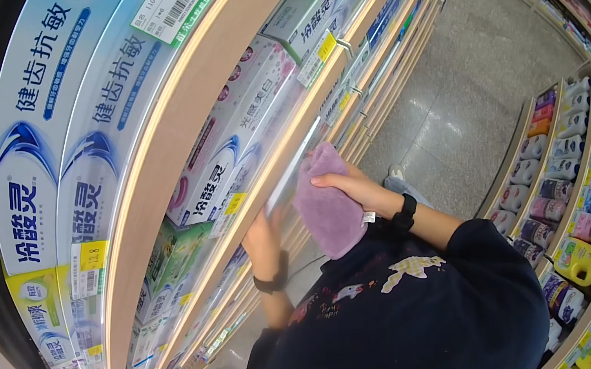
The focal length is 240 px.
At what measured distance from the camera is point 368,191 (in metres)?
0.349

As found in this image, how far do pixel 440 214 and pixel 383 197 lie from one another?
106mm

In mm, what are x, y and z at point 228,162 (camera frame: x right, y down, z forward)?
(-76, -24, 263)

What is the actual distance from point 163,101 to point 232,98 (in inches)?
4.02

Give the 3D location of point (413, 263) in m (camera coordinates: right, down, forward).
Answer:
(0.145, 0.097, 0.258)

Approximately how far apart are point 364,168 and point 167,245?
131.7cm

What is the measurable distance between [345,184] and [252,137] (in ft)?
0.509

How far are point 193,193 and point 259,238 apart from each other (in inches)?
7.37

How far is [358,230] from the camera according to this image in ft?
1.165

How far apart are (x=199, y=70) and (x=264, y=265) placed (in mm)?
349

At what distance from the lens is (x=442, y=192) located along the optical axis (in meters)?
1.288

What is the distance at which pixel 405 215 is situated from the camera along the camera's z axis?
13.32 inches

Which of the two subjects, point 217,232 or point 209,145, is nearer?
point 209,145

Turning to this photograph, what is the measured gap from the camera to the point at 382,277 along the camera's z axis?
10.35 inches

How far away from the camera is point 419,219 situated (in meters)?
0.336

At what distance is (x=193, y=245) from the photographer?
0.297 m

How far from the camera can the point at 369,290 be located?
0.841 ft

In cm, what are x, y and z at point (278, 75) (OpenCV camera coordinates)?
(-1.8, -11.6, 23.7)

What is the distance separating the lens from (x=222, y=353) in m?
1.974
